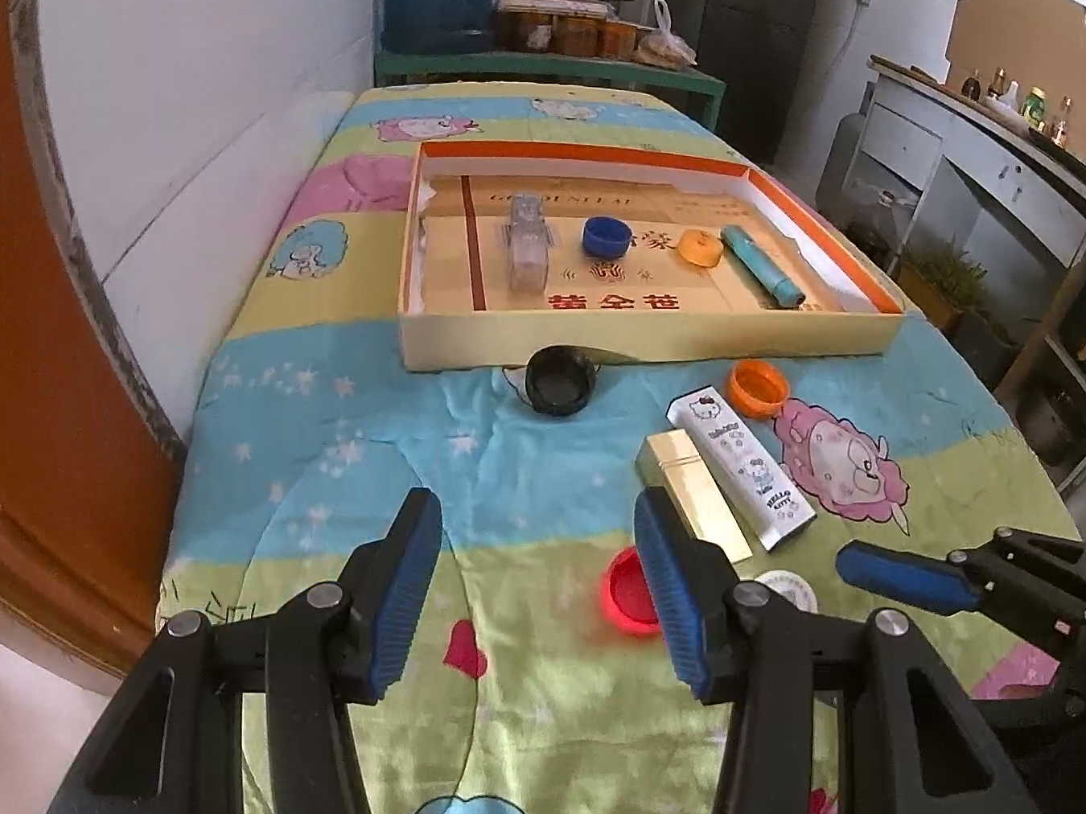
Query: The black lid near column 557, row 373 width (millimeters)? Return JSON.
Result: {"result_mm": 30}
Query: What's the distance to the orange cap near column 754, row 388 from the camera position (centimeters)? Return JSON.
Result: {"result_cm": 23.1}
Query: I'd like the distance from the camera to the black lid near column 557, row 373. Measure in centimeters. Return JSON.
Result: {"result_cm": 21.2}
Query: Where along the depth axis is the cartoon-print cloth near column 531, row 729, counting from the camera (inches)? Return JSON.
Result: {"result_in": 4.6}
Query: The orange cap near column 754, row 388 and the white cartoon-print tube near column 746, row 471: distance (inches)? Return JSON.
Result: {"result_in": 2.5}
